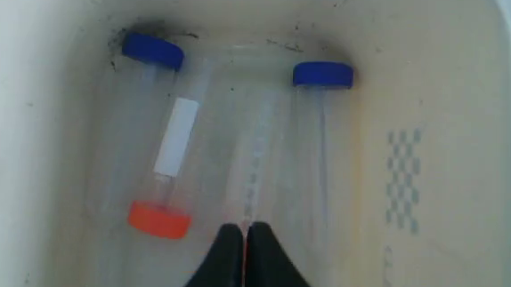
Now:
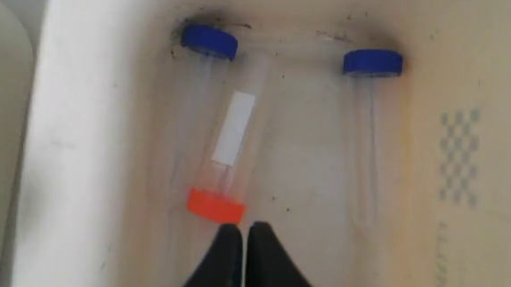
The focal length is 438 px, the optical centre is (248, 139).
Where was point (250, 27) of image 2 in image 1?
[197, 37]
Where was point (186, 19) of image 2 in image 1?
[124, 29]
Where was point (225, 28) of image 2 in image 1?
[169, 38]
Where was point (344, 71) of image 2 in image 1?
[294, 83]
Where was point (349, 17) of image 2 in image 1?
[297, 27]
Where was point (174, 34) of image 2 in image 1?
[111, 44]
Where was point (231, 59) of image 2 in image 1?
[177, 70]
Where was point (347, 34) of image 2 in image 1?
[298, 44]
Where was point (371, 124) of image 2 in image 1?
[323, 139]
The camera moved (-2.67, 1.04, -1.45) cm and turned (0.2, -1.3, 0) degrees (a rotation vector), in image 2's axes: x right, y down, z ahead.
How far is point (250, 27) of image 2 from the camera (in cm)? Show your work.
In image 1: (197, 37)
Lens distortion: small
With the camera's turn undone = (197, 37) rotated by (-0.2, 1.3, 0) degrees = (207, 39)
Parallax in x = 207 - 250 = -43 px
Pixels from centre = 207 - 248 = -41 px
Depth = (focal length * move right - pixels from centre * move ahead) / parallax = (438 * (-2.67) - (-41) * (-1.45)) / (-43) = (-1169.46 - 59.45) / (-43) = -1228.91 / (-43) = 28.6 cm
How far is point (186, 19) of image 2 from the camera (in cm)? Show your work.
In image 1: (124, 29)
Lens distortion: small
With the camera's turn undone = (124, 29) rotated by (-0.2, 1.3, 0) degrees = (135, 31)
Parallax in x = 135 - 186 = -51 px
Pixels from centre = 135 - 248 = -113 px
Depth = (focal length * move right - pixels from centre * move ahead) / parallax = (438 * (-2.67) - (-113) * (-1.45)) / (-51) = (-1169.46 - 163.85) / (-51) = -1333.31 / (-51) = 26.1 cm
